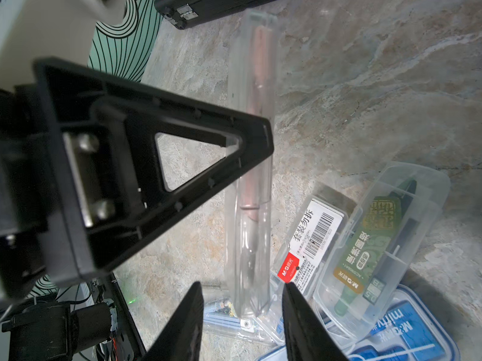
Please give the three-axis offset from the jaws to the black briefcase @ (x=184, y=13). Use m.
0.094 meters left, 0.169 meters up and 0.360 meters forward
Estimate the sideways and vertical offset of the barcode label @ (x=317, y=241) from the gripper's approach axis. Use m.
0.071 meters right and 0.042 meters down
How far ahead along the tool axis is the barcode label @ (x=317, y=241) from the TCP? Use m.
0.079 meters
